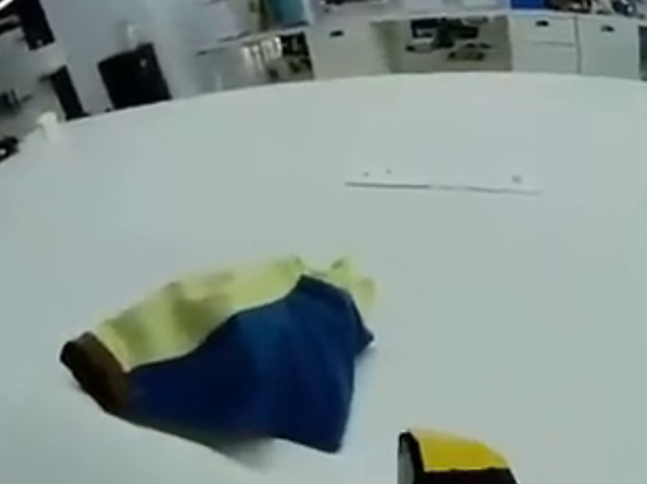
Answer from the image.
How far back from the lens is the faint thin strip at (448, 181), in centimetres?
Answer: 61.0 centimetres
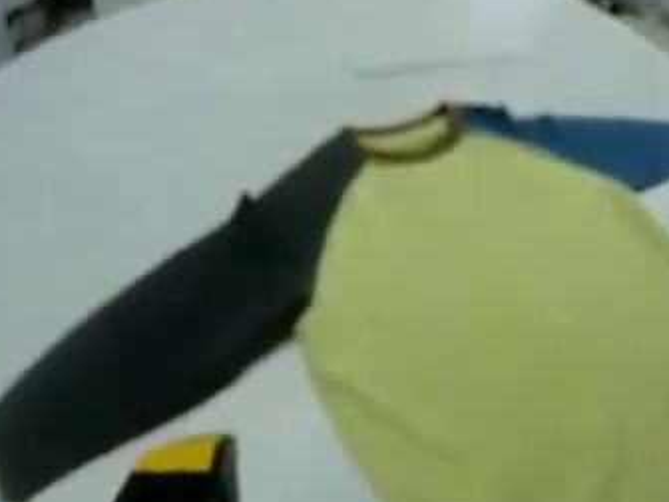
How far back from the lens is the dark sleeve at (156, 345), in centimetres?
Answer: 28.2 centimetres
